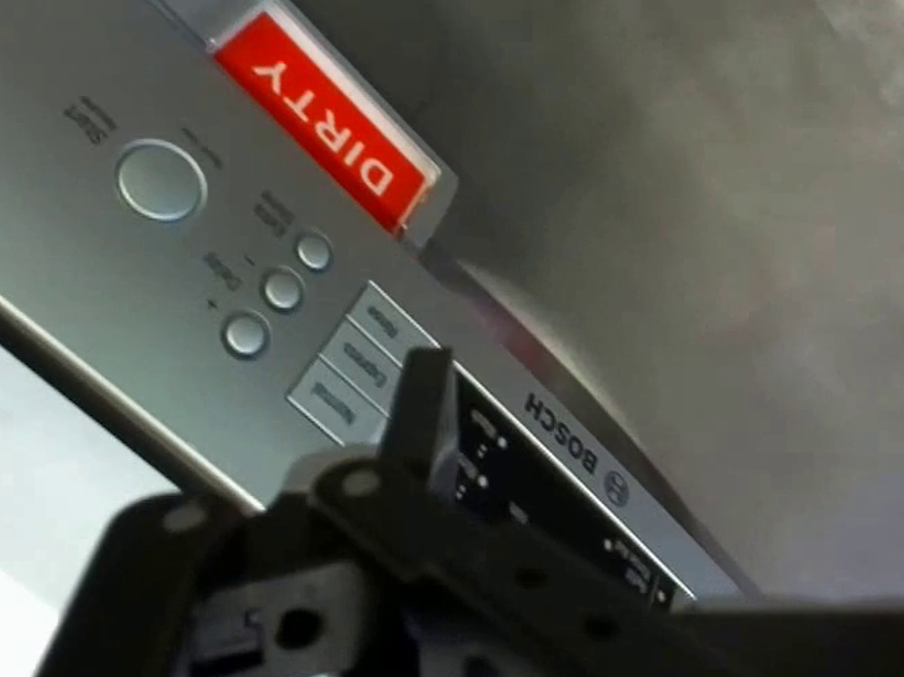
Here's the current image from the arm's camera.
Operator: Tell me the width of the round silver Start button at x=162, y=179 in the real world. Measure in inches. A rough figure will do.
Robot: Approximately 1in
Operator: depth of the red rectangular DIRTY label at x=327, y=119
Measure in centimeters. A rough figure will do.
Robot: Approximately 31cm
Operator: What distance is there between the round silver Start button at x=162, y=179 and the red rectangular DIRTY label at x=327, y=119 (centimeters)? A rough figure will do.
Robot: Approximately 7cm
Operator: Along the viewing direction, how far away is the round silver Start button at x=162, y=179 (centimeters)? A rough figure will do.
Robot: Approximately 25cm
